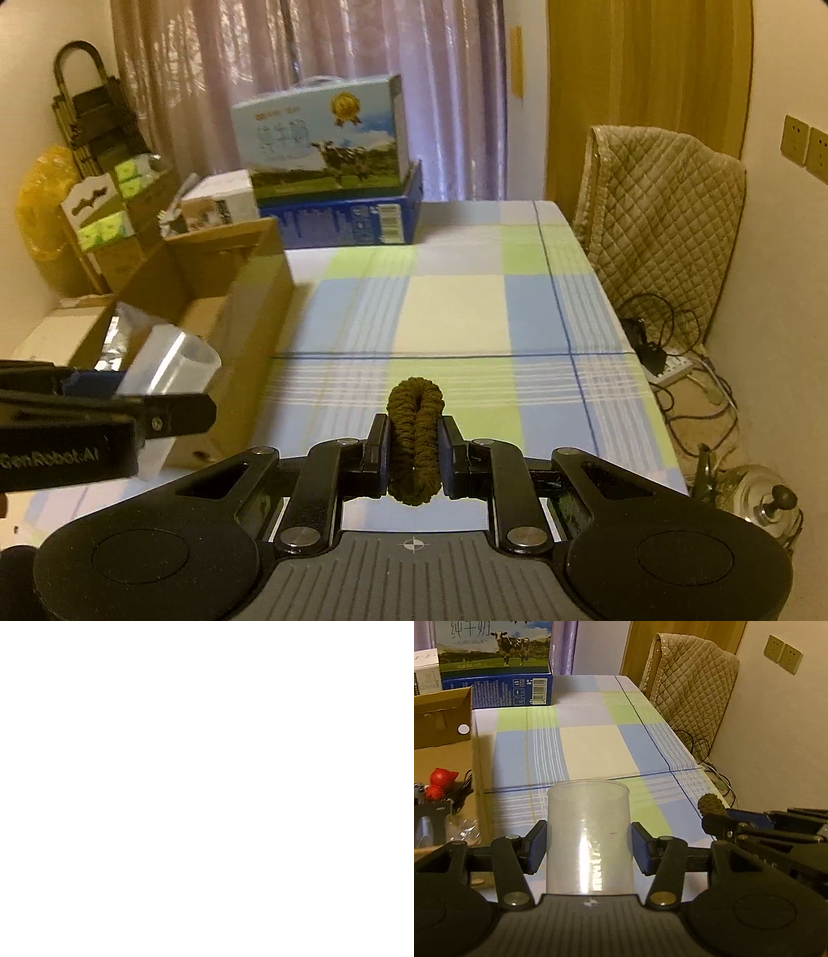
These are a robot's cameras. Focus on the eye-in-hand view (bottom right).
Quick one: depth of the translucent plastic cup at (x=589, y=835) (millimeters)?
The translucent plastic cup at (x=589, y=835) sits about 123 mm away.
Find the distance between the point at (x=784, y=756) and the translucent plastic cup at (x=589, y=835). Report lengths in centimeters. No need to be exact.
92 cm or so.
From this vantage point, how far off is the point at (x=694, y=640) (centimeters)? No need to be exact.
The camera is 75 cm from the point at (x=694, y=640).
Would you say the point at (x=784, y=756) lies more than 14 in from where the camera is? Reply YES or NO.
YES
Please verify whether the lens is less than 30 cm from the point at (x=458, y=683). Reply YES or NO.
NO
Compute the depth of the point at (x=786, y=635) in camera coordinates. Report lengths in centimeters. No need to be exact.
Somewhere near 63 cm.
